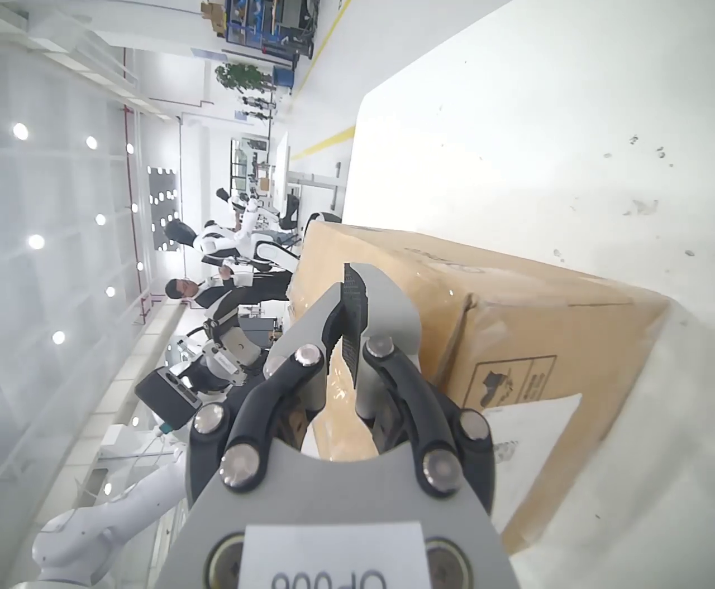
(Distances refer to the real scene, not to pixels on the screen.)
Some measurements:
A straight line from pixel (308, 322) to pixel (461, 187) would be 295 millimetres long.
Judging by eye, pixel (319, 138) is 3515 millimetres from the camera.
Pixel (461, 187) lies at roughly 317 millimetres from the camera.
Comparing pixel (592, 444) with pixel (306, 36), the object at greater depth is pixel (306, 36).
The picture puts pixel (623, 429) at a depth of 160 millimetres.
The depth of pixel (59, 335) is 4217 millimetres.
In this image, the depth of pixel (308, 322) is roughly 102 millimetres.
